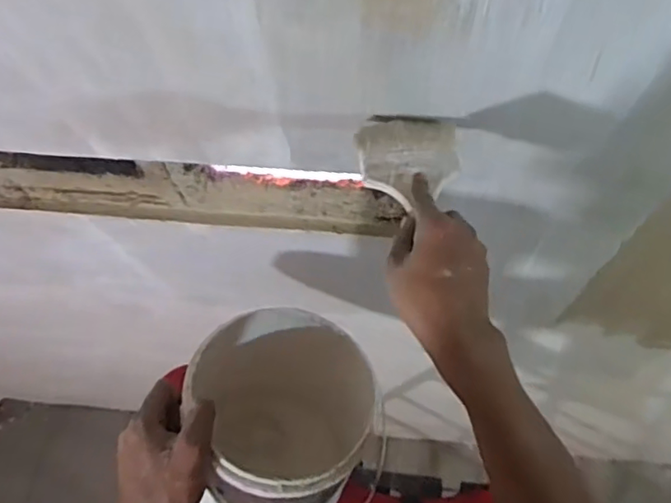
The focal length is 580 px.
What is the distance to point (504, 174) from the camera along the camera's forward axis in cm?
67.4

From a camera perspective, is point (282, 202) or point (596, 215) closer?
point (596, 215)

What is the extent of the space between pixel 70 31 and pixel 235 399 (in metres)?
0.432

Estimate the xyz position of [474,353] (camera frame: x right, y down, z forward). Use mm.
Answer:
(99, 70, 417)

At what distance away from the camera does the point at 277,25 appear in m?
0.485

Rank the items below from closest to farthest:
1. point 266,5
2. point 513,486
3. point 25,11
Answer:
point 513,486 < point 266,5 < point 25,11

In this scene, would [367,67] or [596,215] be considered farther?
[596,215]

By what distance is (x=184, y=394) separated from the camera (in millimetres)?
547

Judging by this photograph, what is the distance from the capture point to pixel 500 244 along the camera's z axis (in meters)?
0.825

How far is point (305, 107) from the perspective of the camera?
0.590 metres

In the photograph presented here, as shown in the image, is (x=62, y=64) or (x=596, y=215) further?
(x=596, y=215)

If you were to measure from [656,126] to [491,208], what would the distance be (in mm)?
236

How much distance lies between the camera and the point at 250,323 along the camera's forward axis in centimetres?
63.0

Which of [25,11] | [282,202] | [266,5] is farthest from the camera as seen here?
[282,202]

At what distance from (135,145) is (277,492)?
430 mm

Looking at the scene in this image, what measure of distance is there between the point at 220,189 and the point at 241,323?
28.6 centimetres

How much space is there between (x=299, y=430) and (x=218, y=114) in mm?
377

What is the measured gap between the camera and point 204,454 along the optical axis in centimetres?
50.8

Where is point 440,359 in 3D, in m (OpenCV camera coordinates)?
(0.075, 0.075, 0.424)

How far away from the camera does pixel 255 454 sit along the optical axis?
703mm

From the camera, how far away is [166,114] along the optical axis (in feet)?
2.097

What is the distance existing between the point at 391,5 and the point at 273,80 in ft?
0.504

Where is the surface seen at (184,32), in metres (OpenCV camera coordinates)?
(-0.138, -0.202, 0.516)
